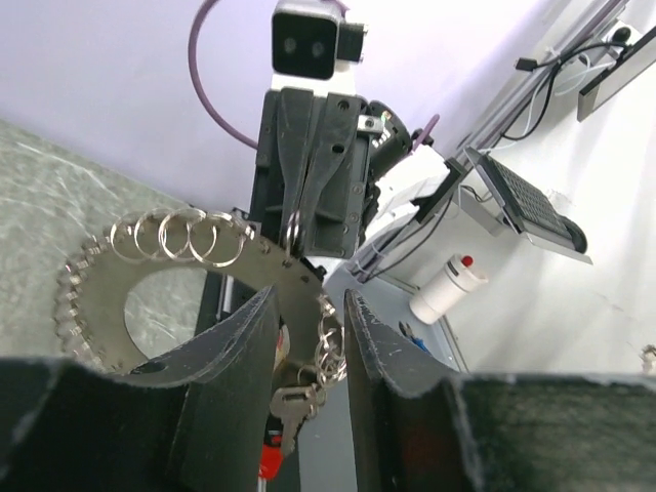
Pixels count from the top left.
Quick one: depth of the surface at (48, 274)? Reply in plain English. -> 45.8 cm from the camera.
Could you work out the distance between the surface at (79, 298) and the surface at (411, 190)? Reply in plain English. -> 39.5 cm or so.
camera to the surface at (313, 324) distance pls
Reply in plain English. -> It's 17.6 cm away.
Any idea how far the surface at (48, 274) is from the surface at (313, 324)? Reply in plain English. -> Best guess: 42.3 cm.
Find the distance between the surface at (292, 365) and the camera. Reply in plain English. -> Maybe 17.7 cm.
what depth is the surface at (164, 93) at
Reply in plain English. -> About 64.0 cm from the camera.
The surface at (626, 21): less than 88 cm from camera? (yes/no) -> yes
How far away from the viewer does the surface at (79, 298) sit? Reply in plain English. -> The depth is 17.1 cm.
